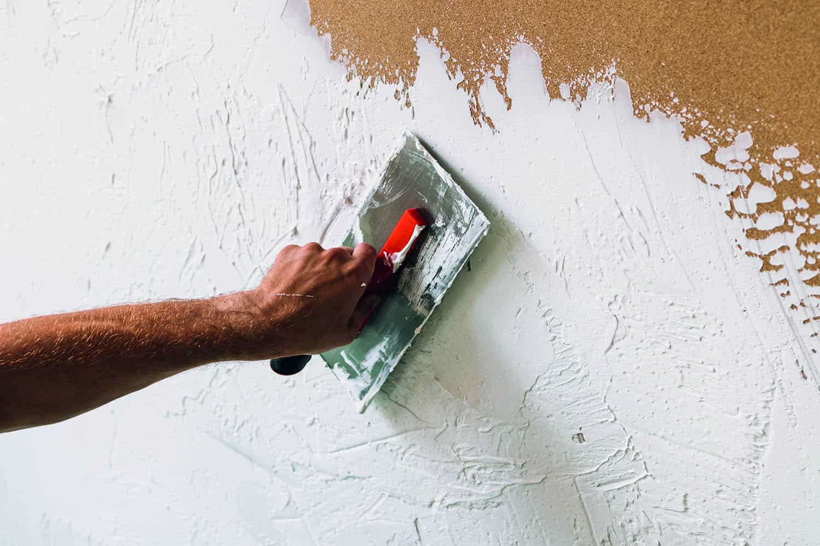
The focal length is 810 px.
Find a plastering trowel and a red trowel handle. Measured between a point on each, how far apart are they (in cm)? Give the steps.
Plastering trowel: pixel (408, 284), depth ≈ 77.2 cm
Red trowel handle: pixel (379, 277), depth ≈ 76.3 cm
Difference in the image plane ≈ 2.8 cm
Depth difference = 77.2 - 76.3 = 0.9 cm
Total distance = √(difference in the image plane² + depth difference²) = √(2.8² + 0.9²) = 2.9 cm
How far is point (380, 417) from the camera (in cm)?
83.3
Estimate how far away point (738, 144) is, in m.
0.60
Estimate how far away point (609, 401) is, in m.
0.69
